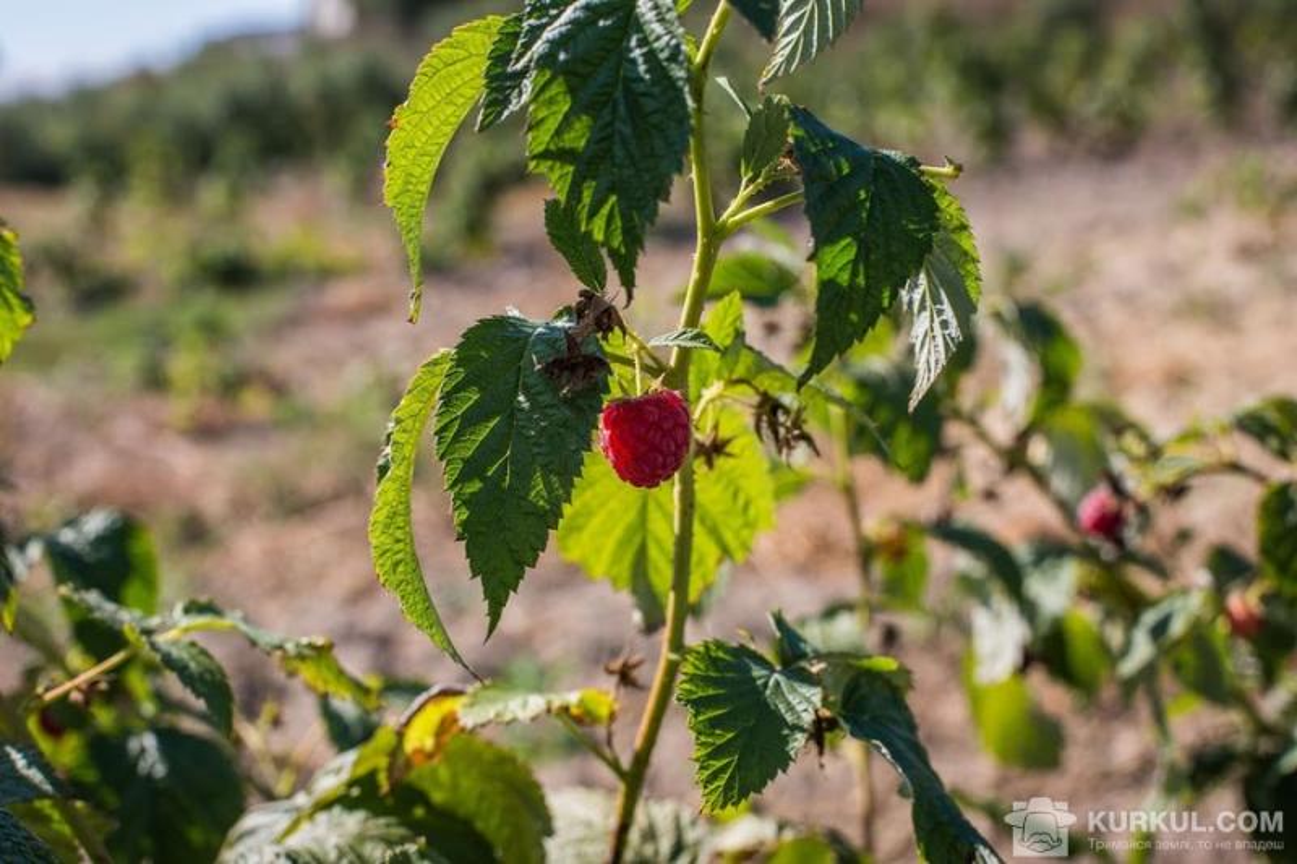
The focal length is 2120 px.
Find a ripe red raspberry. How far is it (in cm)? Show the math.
Pixel: (646, 436)
Endpoints: (618, 475), (676, 393)
Span in the image = sqrt((676 - 618)^2 + (475 - 393)^2) = 100 px
True span ≈ 2.3 cm
Depth = focal length * true span / span in the image = 2120 * 2.3 / 100 = 48.8 cm
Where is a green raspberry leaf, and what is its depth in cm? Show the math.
Pixel: (399, 508)
Endpoints: (415, 375), (435, 644)
Span in the image = sqrt((435 - 415)^2 + (644 - 375)^2) = 270 px
True span ≈ 6.0 cm
Depth = focal length * true span / span in the image = 2120 * 6.0 / 270 = 47.1 cm
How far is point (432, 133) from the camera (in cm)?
46.9
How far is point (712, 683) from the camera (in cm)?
50.2
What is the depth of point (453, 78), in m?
0.47
